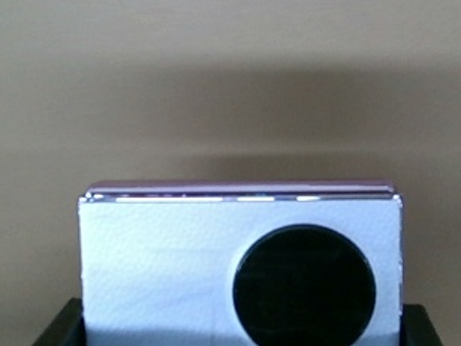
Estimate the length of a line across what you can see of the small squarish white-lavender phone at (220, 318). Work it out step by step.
Physical size ≈ 7.2 cm
Edge pixels: (84, 318), (398, 318)
Size in the image = 398 − 84 = 314 px
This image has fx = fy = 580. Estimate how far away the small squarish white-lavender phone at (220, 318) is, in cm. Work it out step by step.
Distance = focal length × physical size ÷ size in the image = 580 × 7.2 ÷ 314 = 13.3 cm
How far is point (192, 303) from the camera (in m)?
0.13
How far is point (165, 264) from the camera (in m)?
0.13
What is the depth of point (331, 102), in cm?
21.0
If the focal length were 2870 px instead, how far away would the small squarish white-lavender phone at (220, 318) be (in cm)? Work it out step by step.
Distance = focal length × physical size ÷ size in the image = 2870 × 7.2 ÷ 314 = 65.8 cm
